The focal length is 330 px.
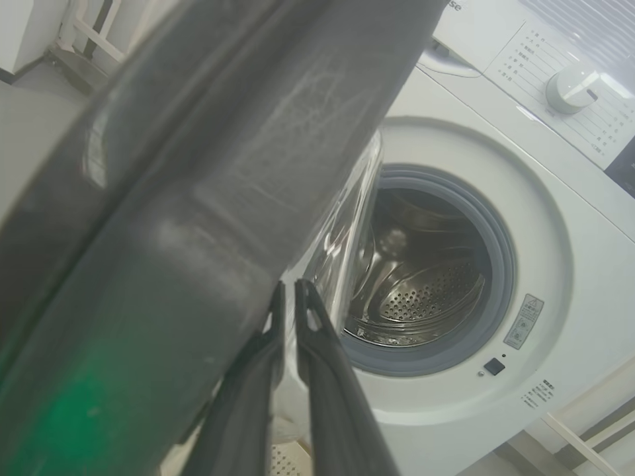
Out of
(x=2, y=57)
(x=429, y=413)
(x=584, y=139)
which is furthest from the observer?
(x=2, y=57)

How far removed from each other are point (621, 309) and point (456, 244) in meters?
0.207

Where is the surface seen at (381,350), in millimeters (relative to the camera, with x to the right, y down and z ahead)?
(101, 180, 532)

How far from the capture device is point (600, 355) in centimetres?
43.0

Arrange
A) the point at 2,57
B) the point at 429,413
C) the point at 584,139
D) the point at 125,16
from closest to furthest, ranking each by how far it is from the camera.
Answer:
the point at 584,139 < the point at 429,413 < the point at 2,57 < the point at 125,16

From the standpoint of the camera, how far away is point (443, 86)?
410 millimetres

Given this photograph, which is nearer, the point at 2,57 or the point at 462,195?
the point at 462,195

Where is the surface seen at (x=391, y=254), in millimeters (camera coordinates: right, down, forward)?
(113, 25, 509)

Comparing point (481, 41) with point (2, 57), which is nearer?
point (481, 41)

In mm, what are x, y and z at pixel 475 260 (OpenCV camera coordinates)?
(216, 31, 460)

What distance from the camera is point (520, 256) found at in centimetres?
44.1

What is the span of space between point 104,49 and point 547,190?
1.686m

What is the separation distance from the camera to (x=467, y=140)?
0.425 metres

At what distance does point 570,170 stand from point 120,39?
1.641m

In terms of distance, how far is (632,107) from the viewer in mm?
380

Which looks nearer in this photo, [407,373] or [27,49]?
[407,373]

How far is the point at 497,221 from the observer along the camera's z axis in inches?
17.33

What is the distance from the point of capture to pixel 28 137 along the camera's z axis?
2.843 ft

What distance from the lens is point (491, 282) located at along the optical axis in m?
0.458

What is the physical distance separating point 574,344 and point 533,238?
5.87 inches

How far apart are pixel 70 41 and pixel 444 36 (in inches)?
65.80

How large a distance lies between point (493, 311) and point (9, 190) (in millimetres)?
1014

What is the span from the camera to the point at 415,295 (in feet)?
1.685
